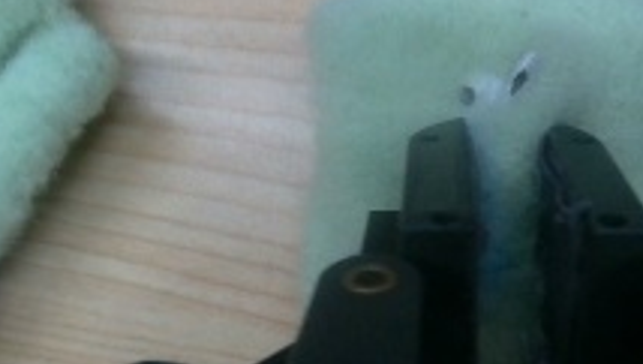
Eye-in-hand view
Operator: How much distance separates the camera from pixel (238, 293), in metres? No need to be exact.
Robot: Around 0.12 metres
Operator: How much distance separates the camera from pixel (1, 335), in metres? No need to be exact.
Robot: Around 0.13 metres
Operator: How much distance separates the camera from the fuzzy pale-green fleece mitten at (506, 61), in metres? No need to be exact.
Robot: Around 0.09 metres
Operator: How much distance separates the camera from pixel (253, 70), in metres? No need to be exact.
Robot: Around 0.14 metres
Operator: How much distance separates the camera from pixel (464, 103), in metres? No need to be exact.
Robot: Around 0.09 metres
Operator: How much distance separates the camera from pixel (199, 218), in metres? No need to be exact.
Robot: Around 0.13 metres
